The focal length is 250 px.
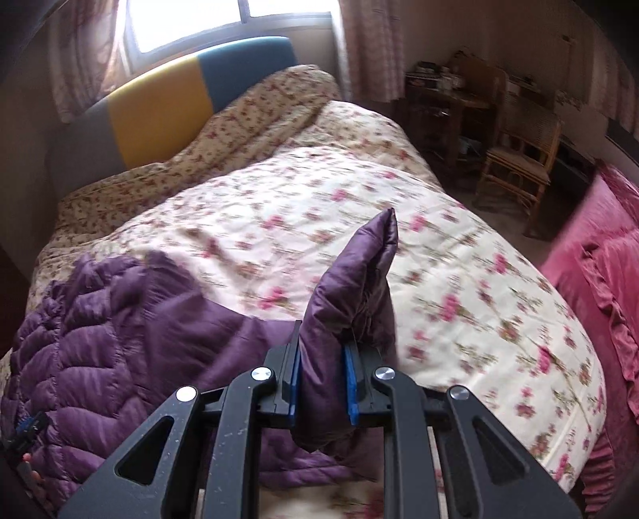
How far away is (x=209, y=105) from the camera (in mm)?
666

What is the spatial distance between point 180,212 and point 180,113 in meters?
0.469

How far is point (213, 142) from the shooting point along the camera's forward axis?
70.2cm

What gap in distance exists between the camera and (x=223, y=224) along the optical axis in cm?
32.1

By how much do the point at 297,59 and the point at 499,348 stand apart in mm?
1107

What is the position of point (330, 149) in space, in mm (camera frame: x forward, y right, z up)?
(616, 33, 326)

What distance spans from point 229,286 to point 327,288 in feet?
0.606

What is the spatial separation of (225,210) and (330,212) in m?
0.160

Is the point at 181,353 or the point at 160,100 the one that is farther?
the point at 160,100

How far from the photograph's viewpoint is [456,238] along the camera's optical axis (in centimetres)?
26.2

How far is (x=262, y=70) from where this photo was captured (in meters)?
0.684

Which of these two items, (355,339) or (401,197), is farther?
(401,197)

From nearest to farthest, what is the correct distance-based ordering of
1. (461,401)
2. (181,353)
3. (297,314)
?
(461,401), (181,353), (297,314)

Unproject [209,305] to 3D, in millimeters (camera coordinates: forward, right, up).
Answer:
(196, -95, -32)

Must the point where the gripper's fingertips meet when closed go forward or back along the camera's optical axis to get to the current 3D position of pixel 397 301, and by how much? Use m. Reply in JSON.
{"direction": "forward", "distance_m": 0.090}

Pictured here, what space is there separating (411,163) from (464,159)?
93.0 centimetres

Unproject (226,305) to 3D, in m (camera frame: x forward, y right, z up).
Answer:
(0.237, -0.095, -0.038)

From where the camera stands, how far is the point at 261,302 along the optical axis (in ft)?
0.775

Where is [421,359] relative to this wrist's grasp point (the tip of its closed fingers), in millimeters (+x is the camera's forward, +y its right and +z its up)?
(52, 85, -40)

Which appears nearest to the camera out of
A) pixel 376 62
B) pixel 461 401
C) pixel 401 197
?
pixel 461 401

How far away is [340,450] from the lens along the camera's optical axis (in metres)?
0.102

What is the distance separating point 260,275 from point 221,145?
2.283 feet

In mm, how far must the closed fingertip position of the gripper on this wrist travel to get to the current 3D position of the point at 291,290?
118

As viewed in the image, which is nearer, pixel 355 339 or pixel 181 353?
pixel 355 339

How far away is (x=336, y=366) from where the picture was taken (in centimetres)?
8.6

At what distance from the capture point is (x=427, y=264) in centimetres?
24.3

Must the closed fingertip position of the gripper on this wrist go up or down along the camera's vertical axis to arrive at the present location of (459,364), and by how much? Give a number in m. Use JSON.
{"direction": "down", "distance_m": 0.045}
